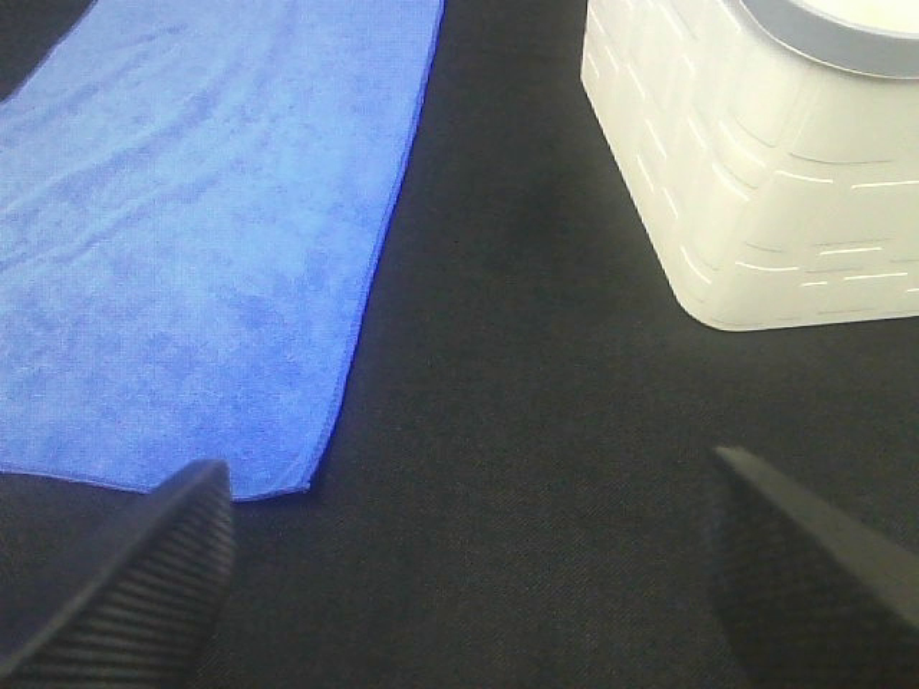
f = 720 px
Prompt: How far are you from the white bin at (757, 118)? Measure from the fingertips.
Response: Roughly 11.0in.

